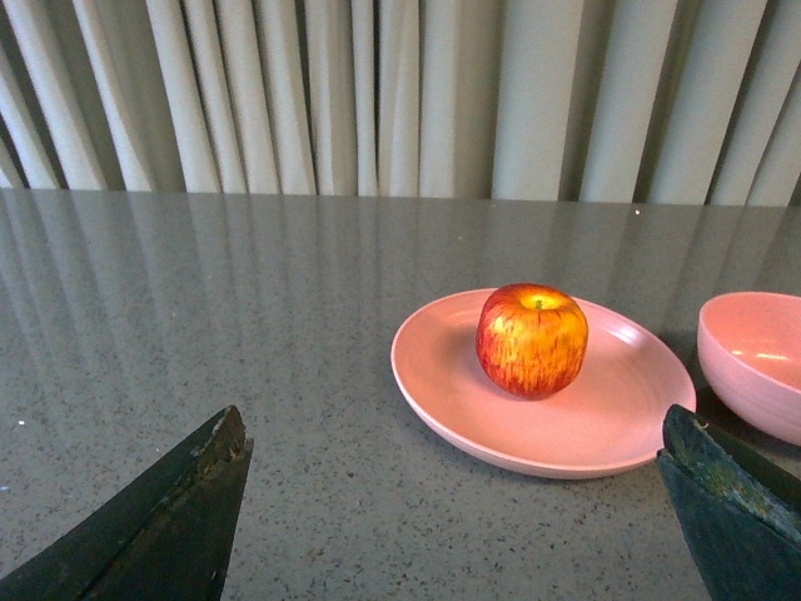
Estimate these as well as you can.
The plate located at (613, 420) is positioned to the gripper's right.
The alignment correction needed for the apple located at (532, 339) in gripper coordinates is 3 in right and 4 in down.
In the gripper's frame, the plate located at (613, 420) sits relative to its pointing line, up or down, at 6 in down.
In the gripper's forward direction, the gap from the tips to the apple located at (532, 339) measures 7 in.
